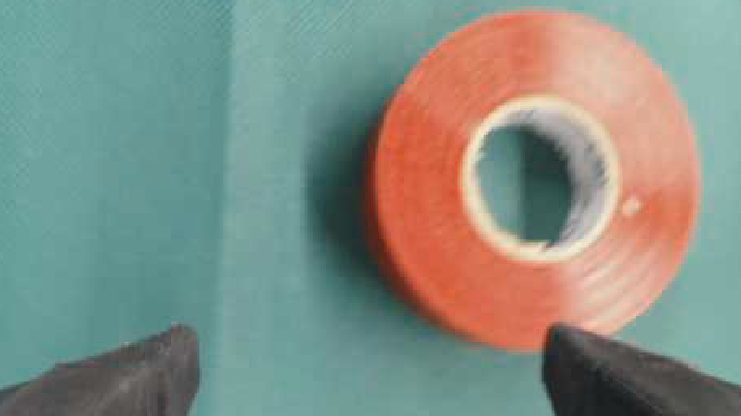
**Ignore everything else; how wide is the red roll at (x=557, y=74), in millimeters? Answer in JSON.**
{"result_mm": 76}

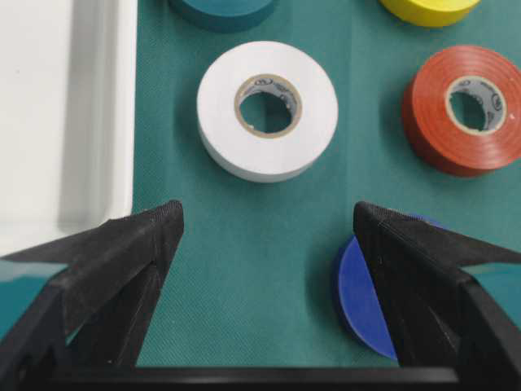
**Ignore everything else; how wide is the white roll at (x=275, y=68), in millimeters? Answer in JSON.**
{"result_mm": 75}

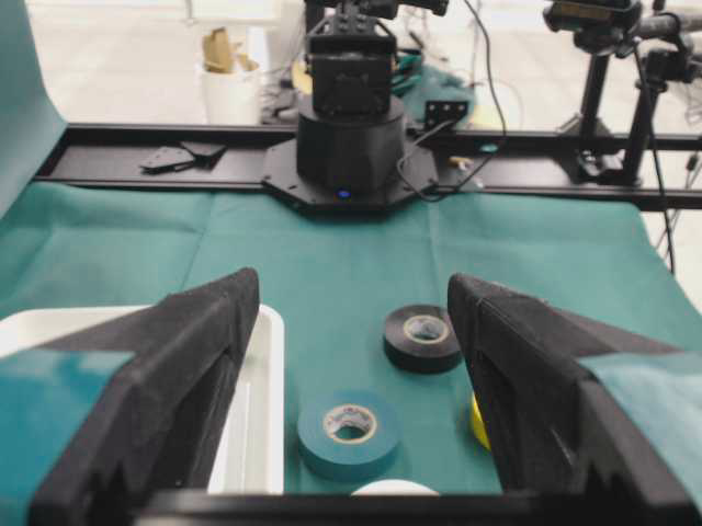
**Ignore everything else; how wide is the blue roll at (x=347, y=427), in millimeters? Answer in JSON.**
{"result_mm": 70}

